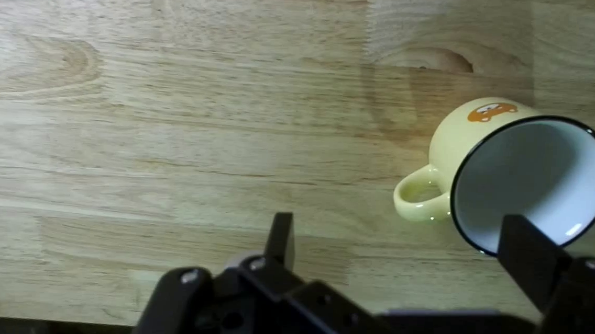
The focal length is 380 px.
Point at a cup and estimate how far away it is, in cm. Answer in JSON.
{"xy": [521, 161], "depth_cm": 28.9}
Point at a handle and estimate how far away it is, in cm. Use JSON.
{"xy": [430, 209], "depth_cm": 25.1}
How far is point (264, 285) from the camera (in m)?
0.105
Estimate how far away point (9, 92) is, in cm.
29.9
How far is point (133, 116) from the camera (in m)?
0.305
